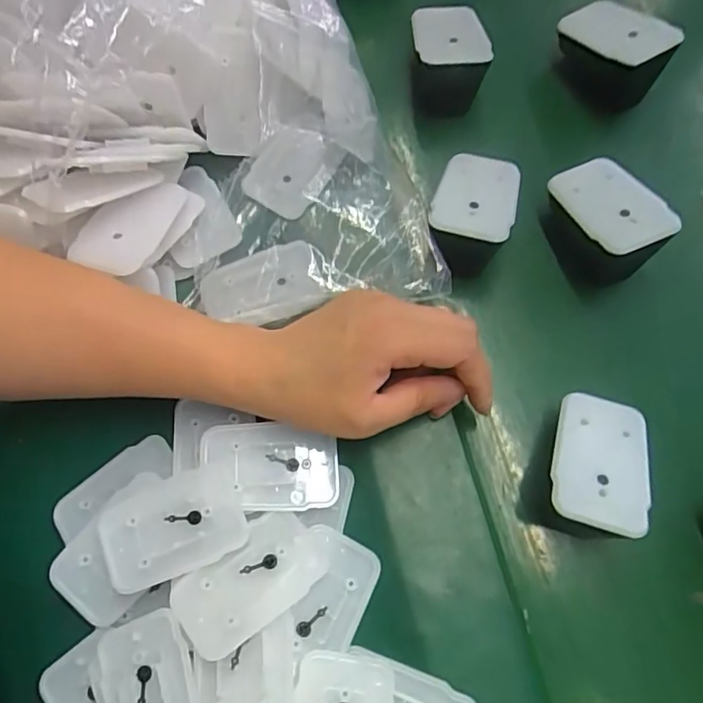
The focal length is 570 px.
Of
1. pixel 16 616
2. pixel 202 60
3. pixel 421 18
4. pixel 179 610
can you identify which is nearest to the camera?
pixel 179 610

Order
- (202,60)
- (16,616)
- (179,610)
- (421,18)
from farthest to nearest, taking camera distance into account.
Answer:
(421,18) → (202,60) → (16,616) → (179,610)

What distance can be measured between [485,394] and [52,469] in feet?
0.776

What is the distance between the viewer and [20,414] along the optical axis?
0.306 metres

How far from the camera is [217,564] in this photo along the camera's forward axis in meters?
0.266

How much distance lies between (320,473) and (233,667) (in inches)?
3.80

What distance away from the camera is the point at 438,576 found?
28.2 centimetres

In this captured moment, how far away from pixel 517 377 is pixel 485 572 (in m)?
0.108

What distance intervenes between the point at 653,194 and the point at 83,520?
1.160 ft

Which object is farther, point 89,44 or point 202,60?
point 202,60

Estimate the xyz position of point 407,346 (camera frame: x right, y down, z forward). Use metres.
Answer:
(0.026, -0.002, 0.263)

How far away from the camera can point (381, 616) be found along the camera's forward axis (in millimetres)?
277

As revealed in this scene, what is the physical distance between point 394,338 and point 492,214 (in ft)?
0.343

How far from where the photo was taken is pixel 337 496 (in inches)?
11.39

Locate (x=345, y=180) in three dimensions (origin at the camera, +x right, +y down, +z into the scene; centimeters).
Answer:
(-0.3, -9.0, 30.3)

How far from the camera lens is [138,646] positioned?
0.832 ft

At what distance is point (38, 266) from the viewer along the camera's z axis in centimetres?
26.6

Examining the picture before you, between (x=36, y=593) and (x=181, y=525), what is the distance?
94mm

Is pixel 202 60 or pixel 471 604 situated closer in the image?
pixel 471 604

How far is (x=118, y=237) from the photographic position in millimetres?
304

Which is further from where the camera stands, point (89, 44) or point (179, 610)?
point (89, 44)

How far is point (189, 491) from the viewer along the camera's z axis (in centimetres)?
27.7

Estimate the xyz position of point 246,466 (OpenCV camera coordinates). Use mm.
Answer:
(-54, 59, 286)
